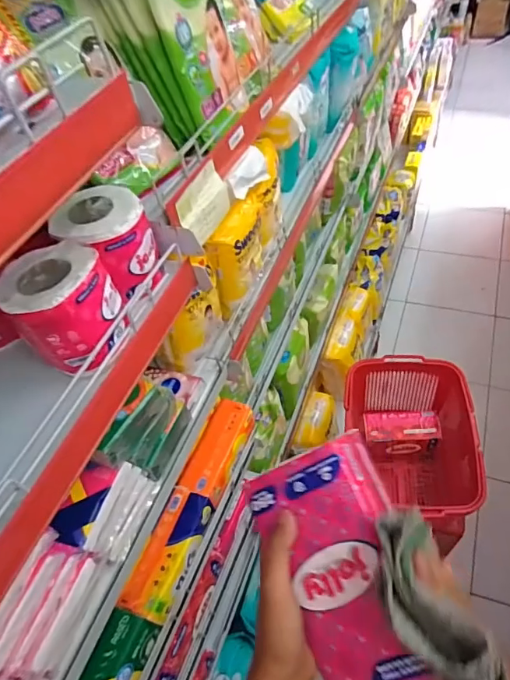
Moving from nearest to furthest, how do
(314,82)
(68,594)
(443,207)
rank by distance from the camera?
(68,594) < (314,82) < (443,207)

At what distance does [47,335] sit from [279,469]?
24.1cm

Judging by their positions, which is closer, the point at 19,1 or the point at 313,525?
the point at 313,525

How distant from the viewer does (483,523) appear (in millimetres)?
1434

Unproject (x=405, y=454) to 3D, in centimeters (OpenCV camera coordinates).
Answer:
(39.8, 30.5, 112.4)

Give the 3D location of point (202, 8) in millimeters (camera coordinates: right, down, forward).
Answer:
(-57, -382, 563)

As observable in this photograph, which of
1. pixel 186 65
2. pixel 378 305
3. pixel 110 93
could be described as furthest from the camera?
pixel 378 305

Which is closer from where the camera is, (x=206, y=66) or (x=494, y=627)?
(x=206, y=66)

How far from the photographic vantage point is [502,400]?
1.600m

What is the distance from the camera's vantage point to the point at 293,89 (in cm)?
79.2

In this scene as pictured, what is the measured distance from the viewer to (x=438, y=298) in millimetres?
2050

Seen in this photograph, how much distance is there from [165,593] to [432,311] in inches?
70.07

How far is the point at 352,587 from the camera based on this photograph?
0.317 m

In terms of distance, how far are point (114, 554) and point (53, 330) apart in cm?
28.1

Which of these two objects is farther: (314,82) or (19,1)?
(314,82)

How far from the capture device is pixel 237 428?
74.9cm

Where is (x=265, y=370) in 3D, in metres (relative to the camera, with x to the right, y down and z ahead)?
(0.027, 0.070, 0.966)

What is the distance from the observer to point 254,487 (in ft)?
1.172

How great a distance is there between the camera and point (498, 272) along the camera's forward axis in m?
2.053

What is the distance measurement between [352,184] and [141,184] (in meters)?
0.956

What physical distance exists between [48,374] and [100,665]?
0.368 metres

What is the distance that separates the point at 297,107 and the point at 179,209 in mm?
374

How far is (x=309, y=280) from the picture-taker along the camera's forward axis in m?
1.183
